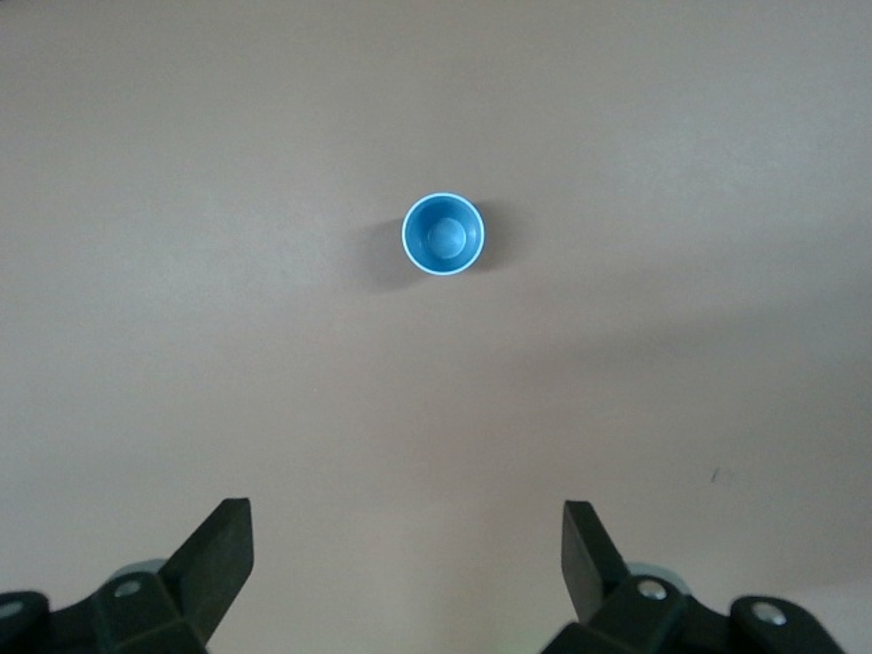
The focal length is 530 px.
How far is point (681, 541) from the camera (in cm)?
65.9
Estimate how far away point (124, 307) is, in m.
0.622
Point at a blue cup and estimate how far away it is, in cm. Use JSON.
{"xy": [443, 228], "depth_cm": 60.5}
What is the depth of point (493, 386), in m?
0.634
